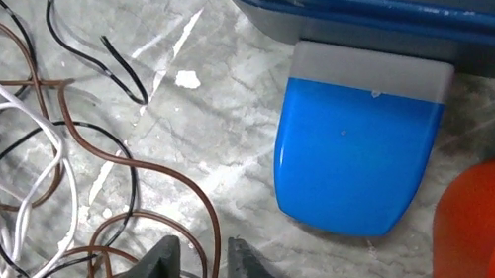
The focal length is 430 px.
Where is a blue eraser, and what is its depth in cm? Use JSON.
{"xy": [364, 95], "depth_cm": 11.7}
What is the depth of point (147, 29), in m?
0.151
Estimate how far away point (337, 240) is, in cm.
14.7
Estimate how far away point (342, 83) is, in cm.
11.7
